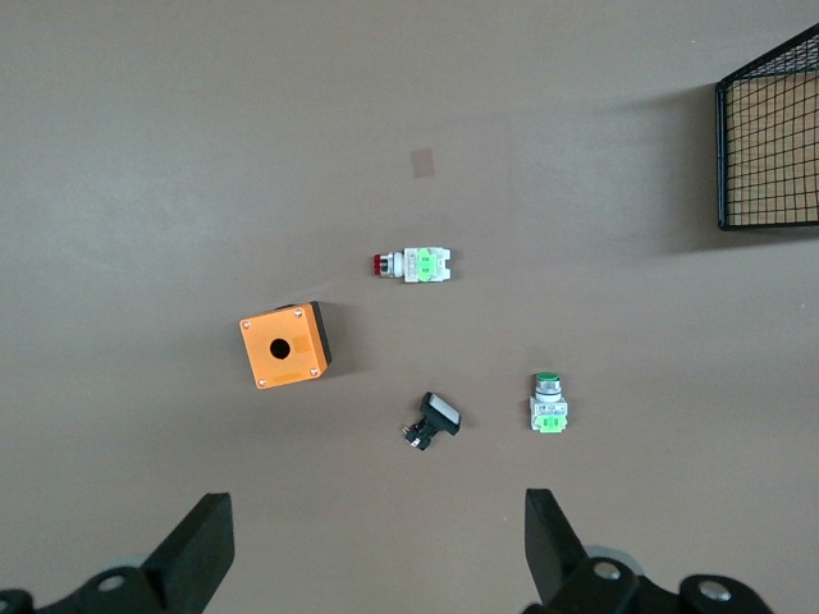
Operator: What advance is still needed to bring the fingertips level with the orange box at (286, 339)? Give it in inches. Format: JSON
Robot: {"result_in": 14}
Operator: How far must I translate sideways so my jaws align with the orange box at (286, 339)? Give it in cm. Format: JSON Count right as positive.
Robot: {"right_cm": -12}
